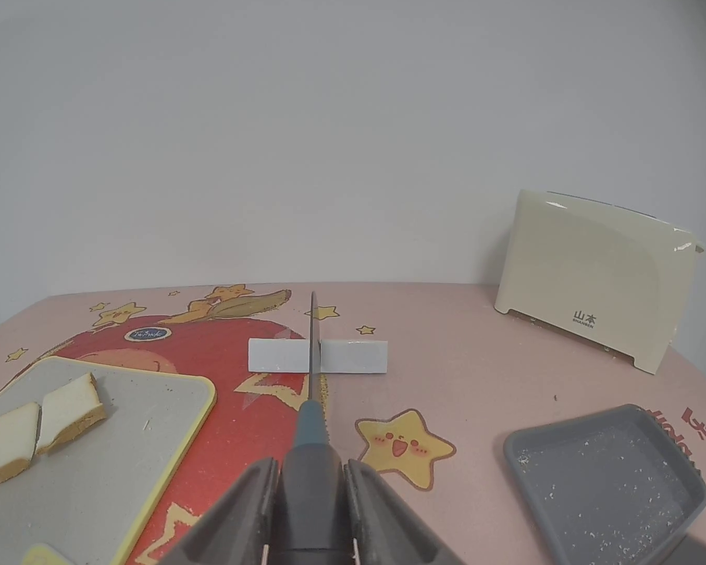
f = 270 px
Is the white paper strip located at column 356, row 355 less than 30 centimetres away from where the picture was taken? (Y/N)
Y

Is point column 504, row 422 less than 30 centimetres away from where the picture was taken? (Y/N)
Y

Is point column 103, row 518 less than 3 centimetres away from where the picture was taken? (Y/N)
N

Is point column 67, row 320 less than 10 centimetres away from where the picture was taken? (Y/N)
N

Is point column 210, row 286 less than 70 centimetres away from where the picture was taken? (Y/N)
Y

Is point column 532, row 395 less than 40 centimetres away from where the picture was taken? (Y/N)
Y

